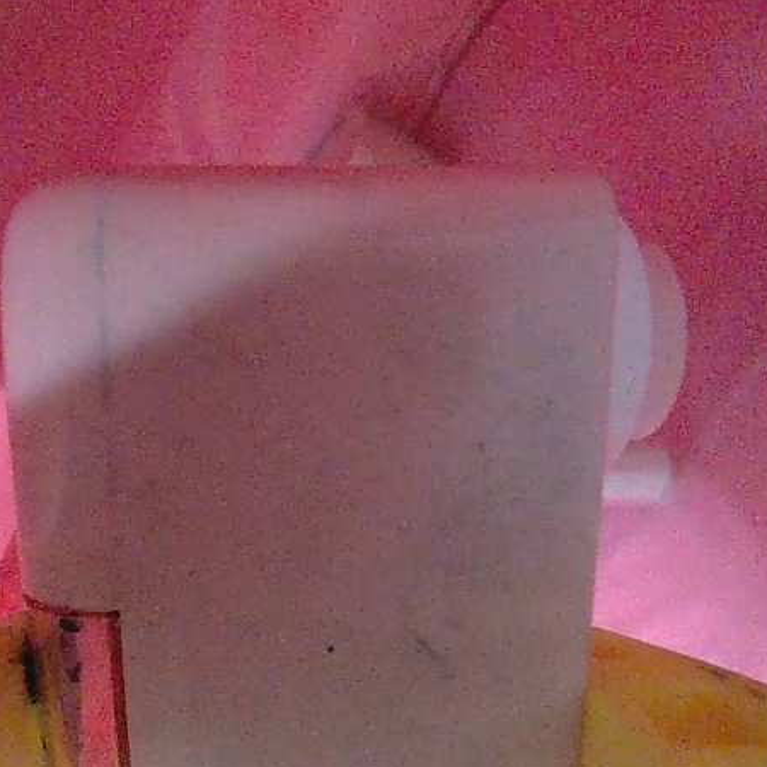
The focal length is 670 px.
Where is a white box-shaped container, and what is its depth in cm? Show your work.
Location: (311, 445)
Opposite edges: (16, 486), (602, 486)
Size in the image = 602 − 16 = 586 px
True size ≈ 5.9 cm
Depth = focal length × true size ÷ size in the image = 670 × 5.9 ÷ 586 = 6.7 cm
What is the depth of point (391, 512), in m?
0.066
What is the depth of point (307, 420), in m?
0.065
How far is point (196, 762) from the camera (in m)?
0.071
